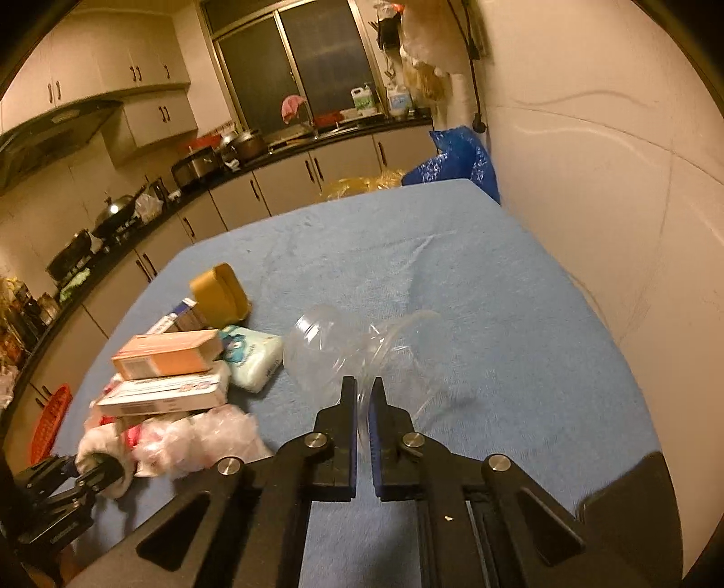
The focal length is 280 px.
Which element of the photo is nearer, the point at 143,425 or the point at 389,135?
the point at 143,425

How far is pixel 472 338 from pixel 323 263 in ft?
0.69

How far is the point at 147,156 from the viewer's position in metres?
1.41

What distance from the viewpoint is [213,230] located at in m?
1.56

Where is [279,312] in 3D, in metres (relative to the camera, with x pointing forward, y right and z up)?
(0.287, -0.082, -0.001)

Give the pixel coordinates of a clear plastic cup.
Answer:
(316, 348)

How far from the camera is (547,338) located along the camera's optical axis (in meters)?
0.18

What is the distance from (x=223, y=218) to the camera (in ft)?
5.40

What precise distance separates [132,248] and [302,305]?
1.21 m

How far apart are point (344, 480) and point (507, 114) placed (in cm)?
66.6

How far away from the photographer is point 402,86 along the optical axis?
135.7cm

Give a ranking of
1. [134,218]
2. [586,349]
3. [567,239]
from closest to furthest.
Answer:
[586,349], [567,239], [134,218]

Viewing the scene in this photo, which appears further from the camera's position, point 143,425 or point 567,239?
point 567,239

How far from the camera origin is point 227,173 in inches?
59.58

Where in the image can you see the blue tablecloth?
[498,294]

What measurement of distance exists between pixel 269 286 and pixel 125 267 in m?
1.09

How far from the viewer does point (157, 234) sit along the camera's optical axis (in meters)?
1.10

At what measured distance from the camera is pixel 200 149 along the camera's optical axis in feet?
4.47

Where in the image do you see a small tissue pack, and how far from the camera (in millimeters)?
(251, 358), 213 millimeters

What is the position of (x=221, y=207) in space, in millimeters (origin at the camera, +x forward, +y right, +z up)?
(1592, -900, 693)
